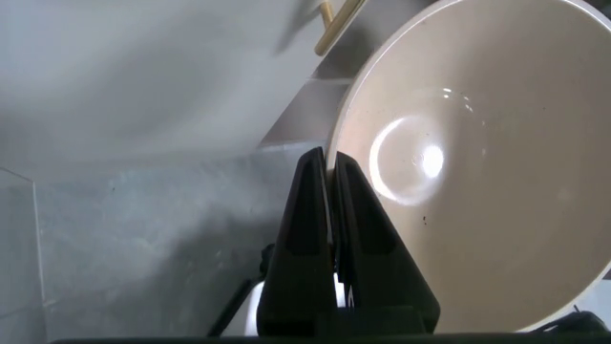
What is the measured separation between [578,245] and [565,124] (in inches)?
2.31

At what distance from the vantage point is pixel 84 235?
639mm

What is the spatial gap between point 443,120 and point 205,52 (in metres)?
0.223

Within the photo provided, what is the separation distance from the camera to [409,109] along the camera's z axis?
0.162 m

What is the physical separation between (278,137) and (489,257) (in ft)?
1.929

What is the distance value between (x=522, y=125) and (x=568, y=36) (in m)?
0.047

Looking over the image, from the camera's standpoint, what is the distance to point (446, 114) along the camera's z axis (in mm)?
167

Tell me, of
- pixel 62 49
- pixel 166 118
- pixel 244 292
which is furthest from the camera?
pixel 244 292

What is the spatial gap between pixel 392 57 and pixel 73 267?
0.745m

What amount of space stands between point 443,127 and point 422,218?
0.168 feet

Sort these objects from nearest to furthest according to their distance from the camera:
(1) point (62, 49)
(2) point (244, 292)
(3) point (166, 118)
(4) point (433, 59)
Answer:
(4) point (433, 59) < (1) point (62, 49) < (3) point (166, 118) < (2) point (244, 292)

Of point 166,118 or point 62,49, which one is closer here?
point 62,49

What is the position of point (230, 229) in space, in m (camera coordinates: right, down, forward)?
(-0.182, 0.132, 0.757)

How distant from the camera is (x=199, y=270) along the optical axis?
71.2 cm

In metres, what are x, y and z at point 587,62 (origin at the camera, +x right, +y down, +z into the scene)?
(0.119, -0.048, 0.130)

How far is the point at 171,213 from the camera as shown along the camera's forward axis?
2.337 feet

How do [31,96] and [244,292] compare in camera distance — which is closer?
[31,96]

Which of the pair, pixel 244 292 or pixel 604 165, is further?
pixel 244 292

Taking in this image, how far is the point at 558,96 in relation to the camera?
0.146 m

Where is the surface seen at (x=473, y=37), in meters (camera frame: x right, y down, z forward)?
(0.073, -0.060, 0.135)

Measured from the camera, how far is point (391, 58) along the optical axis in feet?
0.425

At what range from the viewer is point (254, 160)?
0.815m

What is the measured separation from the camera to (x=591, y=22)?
11.8 centimetres
